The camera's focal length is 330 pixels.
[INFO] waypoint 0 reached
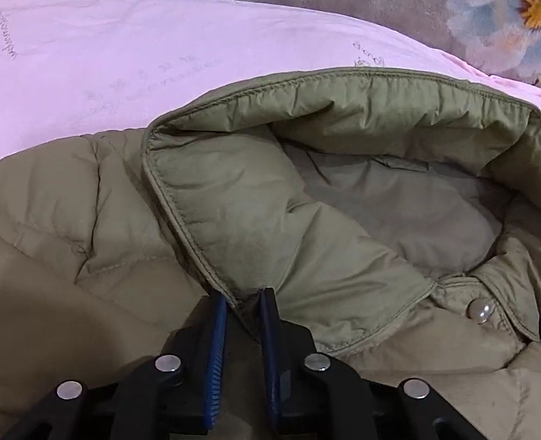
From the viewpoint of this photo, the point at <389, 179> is 7 inches away.
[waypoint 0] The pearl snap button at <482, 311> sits 6 inches from the camera.
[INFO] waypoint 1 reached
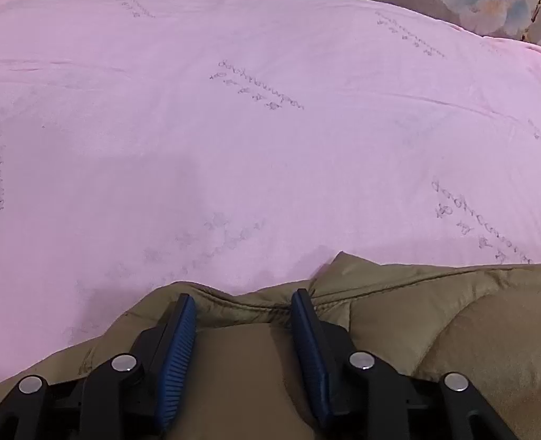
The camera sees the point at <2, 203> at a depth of 6 inches.
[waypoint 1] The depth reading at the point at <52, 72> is 9 inches.
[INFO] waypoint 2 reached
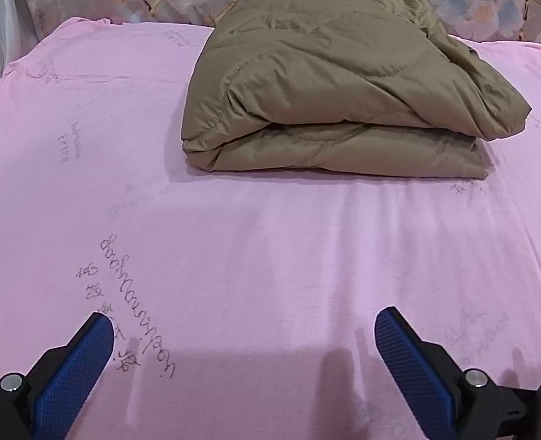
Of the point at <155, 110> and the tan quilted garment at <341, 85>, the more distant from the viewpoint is the point at <155, 110>.
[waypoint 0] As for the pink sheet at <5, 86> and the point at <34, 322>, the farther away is the pink sheet at <5, 86>.
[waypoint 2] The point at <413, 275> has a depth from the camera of 6 inches.
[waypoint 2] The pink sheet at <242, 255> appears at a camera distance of 7 inches.
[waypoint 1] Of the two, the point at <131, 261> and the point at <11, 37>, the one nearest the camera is the point at <131, 261>.
